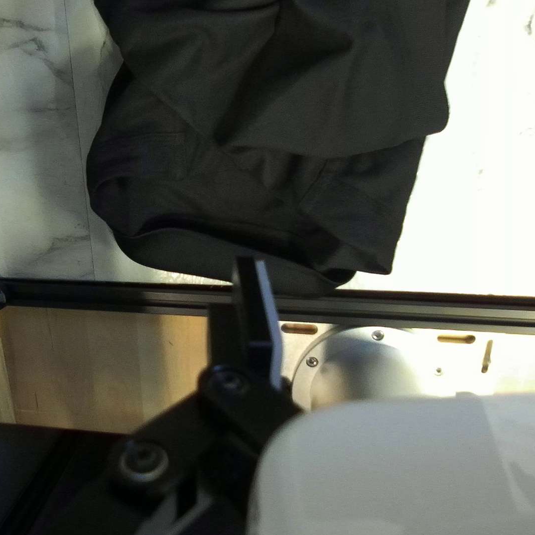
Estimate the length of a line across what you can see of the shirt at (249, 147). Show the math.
True span ≈ 21.5 cm
Edge pixels: (91, 147), (422, 147)
Span in pixels = 422 - 91 = 331 px
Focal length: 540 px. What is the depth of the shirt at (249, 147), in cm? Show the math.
Depth = focal length × true span / span in pixels = 540 × 21.5 / 331 = 35.1 cm
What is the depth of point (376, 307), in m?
0.418
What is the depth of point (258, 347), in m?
0.107
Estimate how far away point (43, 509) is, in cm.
76.1
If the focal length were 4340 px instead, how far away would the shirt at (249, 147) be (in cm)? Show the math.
Depth = focal length × true span / span in pixels = 4340 × 21.5 / 331 = 281.9 cm
